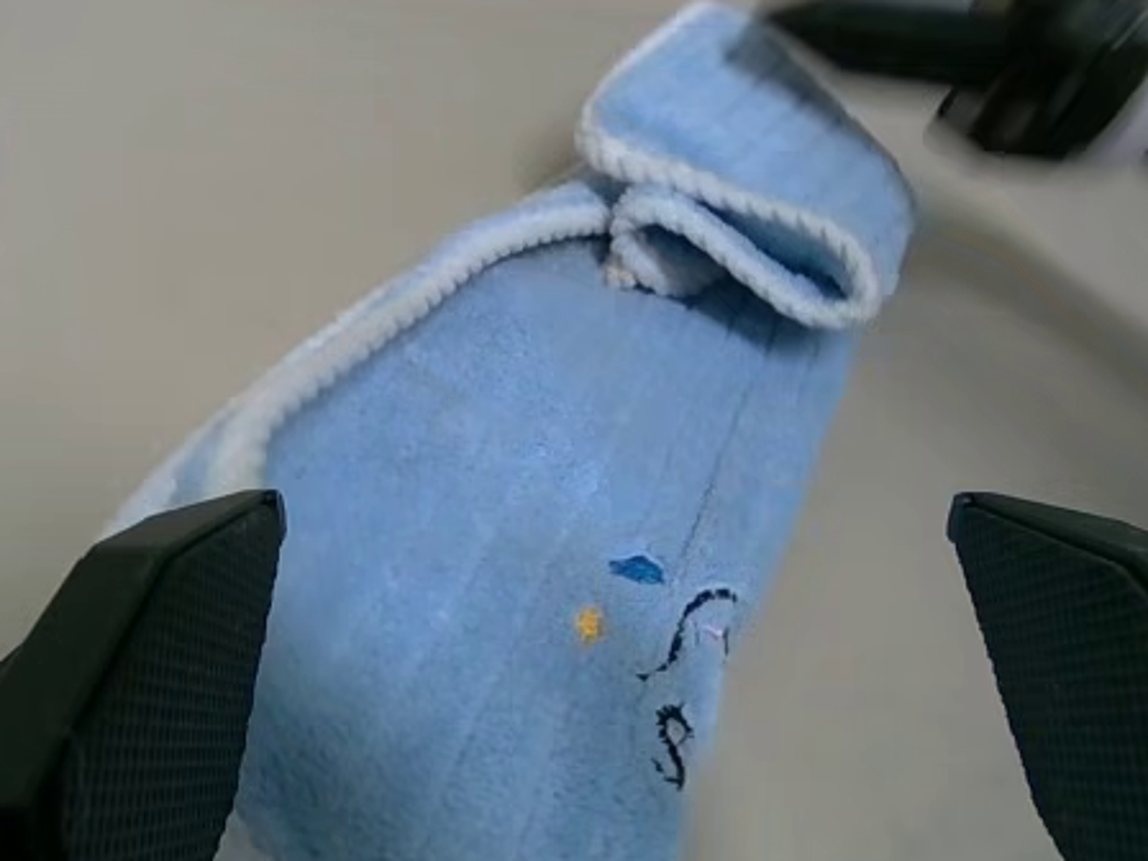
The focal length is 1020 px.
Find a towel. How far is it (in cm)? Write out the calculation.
Pixel: (539, 457)
Endpoints: (222, 412), (757, 598)
Apparent span = √((757 − 222)² + (598 − 412)²) = 566 px
Real span ≈ 10.4 cm
Depth = focal length × real span ÷ apparent span = 1020 × 10.4 ÷ 566 = 18.7 cm
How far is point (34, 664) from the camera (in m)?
0.066
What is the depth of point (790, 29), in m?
0.301
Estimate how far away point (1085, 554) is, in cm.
8.1
